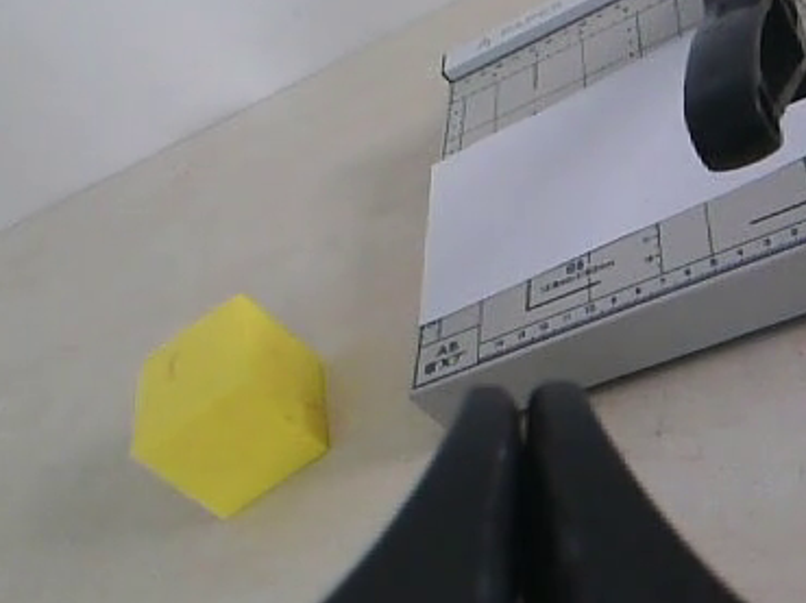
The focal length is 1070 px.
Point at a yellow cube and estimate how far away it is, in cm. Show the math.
Location: (229, 403)
Endpoints: (149, 467), (312, 350)
Size in pixels = √((312 - 149)² + (467 - 350)²) = 201 px
Physical size ≈ 8.9 cm
Depth = focal length × physical size / size in pixels = 1070 × 8.9 / 201 = 47.4 cm
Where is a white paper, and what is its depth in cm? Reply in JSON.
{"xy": [597, 166], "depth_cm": 45.4}
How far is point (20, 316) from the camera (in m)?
0.781
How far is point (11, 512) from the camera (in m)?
0.608
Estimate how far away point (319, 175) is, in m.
0.675
